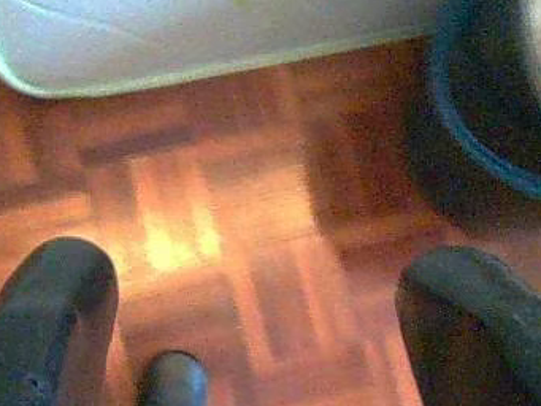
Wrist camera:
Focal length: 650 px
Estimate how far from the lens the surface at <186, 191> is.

~68.2 centimeters

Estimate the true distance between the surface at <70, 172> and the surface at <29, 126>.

~6.6 centimeters

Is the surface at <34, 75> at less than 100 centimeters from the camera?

yes

